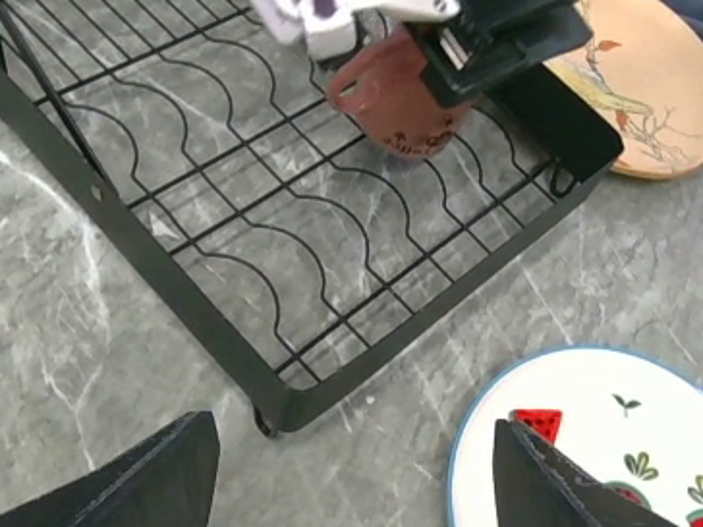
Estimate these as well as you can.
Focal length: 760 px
Query: which one closer to camera, pixel (x=329, y=417) or pixel (x=543, y=139)?
Result: Pixel (x=329, y=417)
Query: Please report the distance between the lens and pixel (x=279, y=311). Measure in centimeters. No need to be exact. Don't use digits.
Result: Forty-four centimetres
Query: Which one is closer up, pixel (x=443, y=500) or pixel (x=508, y=159)?
Result: Pixel (x=443, y=500)
Query: From the camera's point of view, which is nearer: pixel (x=433, y=87) or pixel (x=570, y=70)?
Result: Pixel (x=433, y=87)
Query: Can you estimate how far pixel (x=329, y=417) is from pixel (x=570, y=70), in centimeters? No need to be exact. Don't use digits.
Result: Thirty-five centimetres
